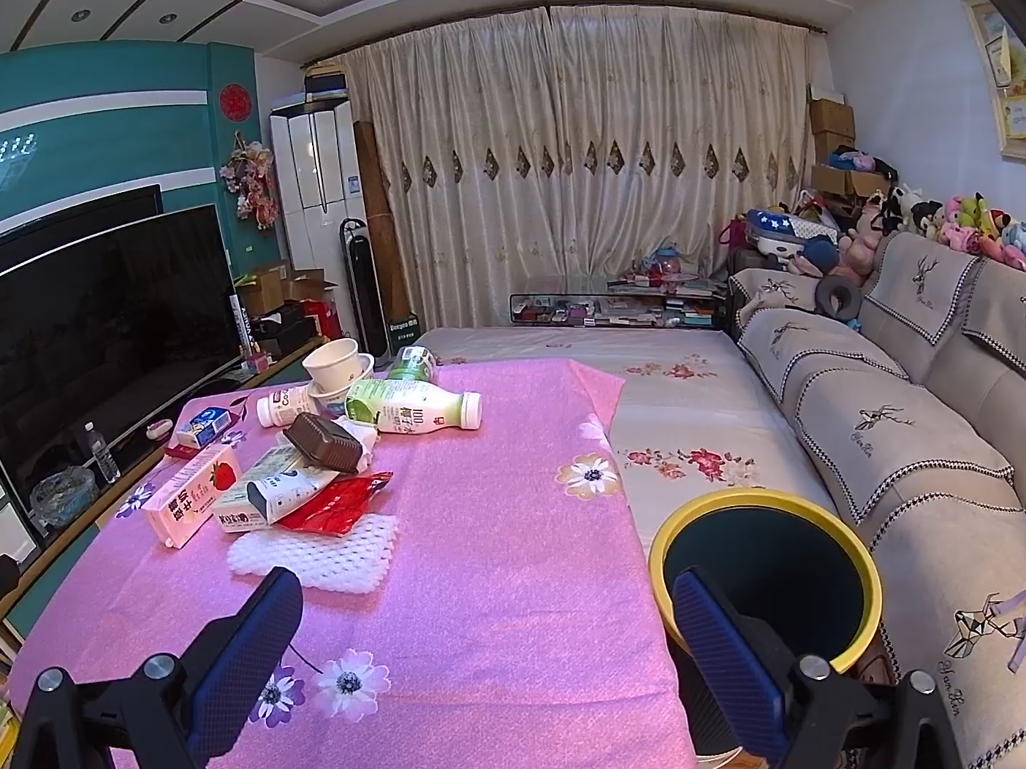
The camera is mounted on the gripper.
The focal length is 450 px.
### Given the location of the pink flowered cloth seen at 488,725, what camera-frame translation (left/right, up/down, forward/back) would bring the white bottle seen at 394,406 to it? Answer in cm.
10.1 cm right, 20.3 cm down, 26.2 cm back.

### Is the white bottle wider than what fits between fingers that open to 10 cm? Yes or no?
No.

